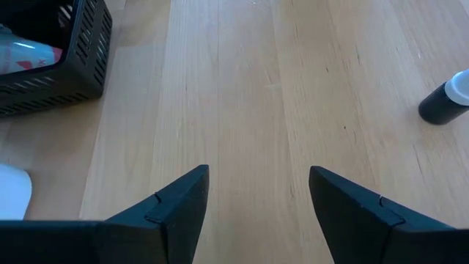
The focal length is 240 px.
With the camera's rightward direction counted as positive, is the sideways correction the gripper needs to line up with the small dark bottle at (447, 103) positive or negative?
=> positive
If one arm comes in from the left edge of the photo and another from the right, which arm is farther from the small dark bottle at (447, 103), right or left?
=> left
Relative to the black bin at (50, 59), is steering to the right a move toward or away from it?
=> away from
